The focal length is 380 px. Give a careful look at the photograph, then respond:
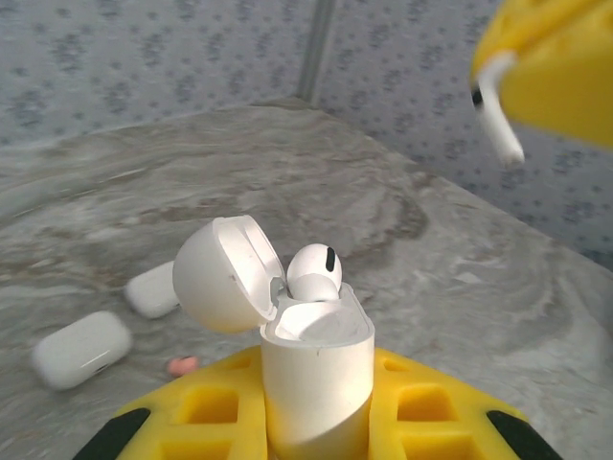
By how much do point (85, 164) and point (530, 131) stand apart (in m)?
0.69

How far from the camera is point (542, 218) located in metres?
0.67

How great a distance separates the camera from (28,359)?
0.27 meters

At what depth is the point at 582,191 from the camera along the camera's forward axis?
24.39 inches

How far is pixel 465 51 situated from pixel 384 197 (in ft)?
1.05

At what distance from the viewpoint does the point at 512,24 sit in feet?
0.29

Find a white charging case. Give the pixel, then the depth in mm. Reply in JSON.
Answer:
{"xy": [318, 369], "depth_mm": 65}

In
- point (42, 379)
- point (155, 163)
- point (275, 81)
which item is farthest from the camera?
point (275, 81)

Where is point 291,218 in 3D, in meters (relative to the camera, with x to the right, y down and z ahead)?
(-0.016, -0.015, 0.479)

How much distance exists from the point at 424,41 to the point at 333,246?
476 millimetres

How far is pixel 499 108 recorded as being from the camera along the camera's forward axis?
91mm

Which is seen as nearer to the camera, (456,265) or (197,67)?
(456,265)

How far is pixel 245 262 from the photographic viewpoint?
8.1 centimetres

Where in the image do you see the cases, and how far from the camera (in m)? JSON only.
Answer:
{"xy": [81, 347], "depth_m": 0.267}

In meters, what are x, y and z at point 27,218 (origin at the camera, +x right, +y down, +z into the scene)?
(-0.279, -0.012, 0.374)

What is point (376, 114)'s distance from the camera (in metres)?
0.80

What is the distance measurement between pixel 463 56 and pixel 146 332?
66.9cm

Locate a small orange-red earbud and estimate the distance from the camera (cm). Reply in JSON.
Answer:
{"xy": [180, 364], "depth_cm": 28.5}

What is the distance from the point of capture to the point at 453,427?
0.206ft

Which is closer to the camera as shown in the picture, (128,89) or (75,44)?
(75,44)
